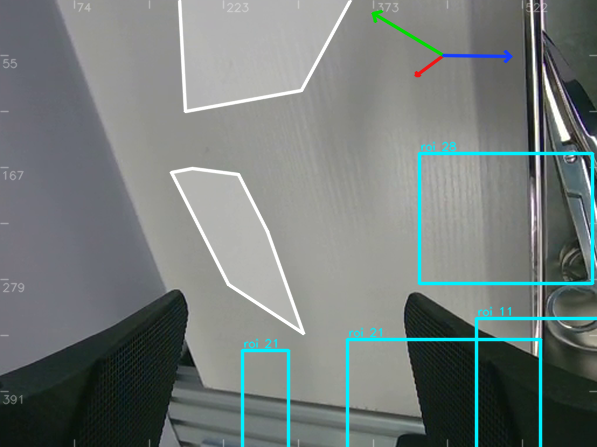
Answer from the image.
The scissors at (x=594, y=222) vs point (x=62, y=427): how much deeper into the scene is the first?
137 mm.
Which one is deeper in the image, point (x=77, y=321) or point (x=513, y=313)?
Point (x=77, y=321).
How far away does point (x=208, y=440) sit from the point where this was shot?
415 mm.
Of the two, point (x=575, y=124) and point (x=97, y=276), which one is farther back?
Point (x=97, y=276).
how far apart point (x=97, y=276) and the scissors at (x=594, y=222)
332 mm.
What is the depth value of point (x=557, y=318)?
236 mm.
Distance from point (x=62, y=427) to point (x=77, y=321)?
300 mm.
